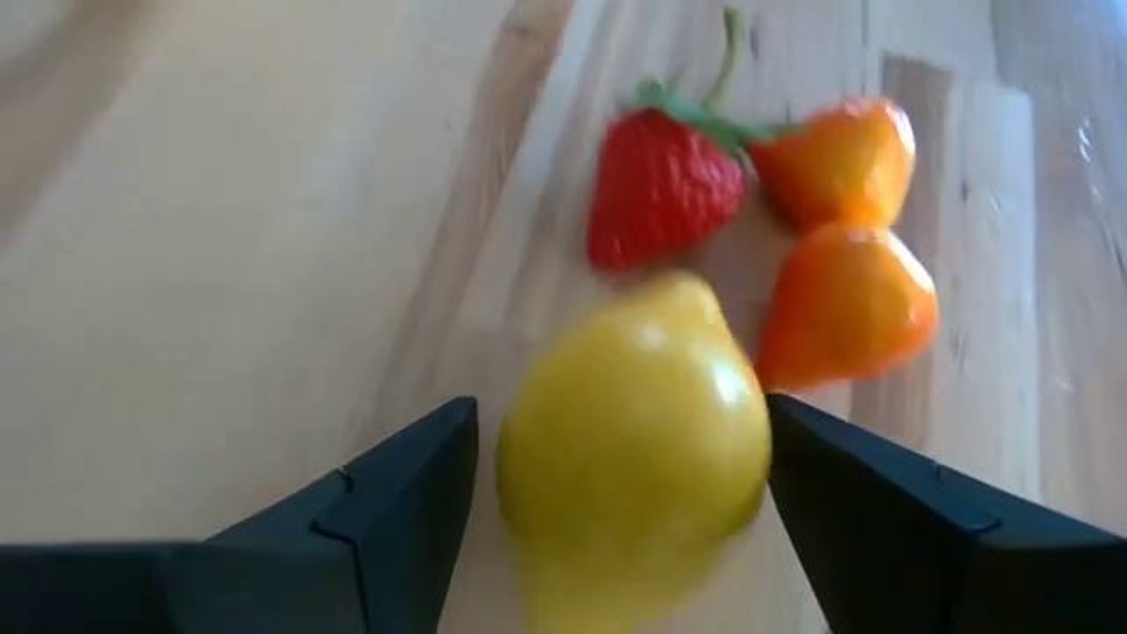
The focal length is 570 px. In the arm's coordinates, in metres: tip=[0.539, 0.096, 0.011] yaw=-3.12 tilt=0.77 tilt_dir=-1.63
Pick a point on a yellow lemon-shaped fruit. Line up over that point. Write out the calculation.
Yellow lemon-shaped fruit: at (636, 446)
Where the gripper would land: (629, 412)
Gap right in the image ≈ -0.003 m
Gap up in the image ≈ -0.011 m
Image right, in the arm's axes = (cos(yaw), sin(yaw)) = (cos(-3.12), sin(-3.12)) = (-1.000, -0.022)
Image up, in the arm's axes = (-sin(yaw), cos(yaw)) = (0.022, -1.000)
Move = gap right × image right + gap up × image up = -0.003 × (-1.000, -0.022) + (-0.011) × (0.022, -1.000) = (0.003, 0.011) m
New position = tip + move = (0.539, 0.096) + (0.003, 0.011) = (0.542, 0.107) m
Length of the move = √(0.003² + 0.011²) = 0.011 m
Lined up to begin with (within 0.02 m)? 0.011 < 0.02, so yes
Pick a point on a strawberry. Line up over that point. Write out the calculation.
Strawberry: at (671, 182)
Where the gripper would land: (629, 412)
Gap right in the image ≈ 0.007 m
Gap up in the image ≈ 0.040 m
Image right, in the arm's axes = (cos(yaw), sin(yaw)) = (cos(-3.12), sin(-3.12)) = (-1.000, -0.022)
Image up, in the arm's axes = (-sin(yaw), cos(yaw)) = (0.022, -1.000)
Move = gap right × image right + gap up × image up = 0.007 × (-1.000, -0.022) + 0.040 × (0.022, -1.000) = (-0.006, -0.040) m
New position = tip + move = (0.539, 0.096) + (-0.006, -0.040) = (0.533, 0.056) m
Length of the move = √((-0.006)² + (-0.040)²) = 0.040 m
Lined up to begin with (within 0.02 m)? 0.040 ≥ 0.02, so no
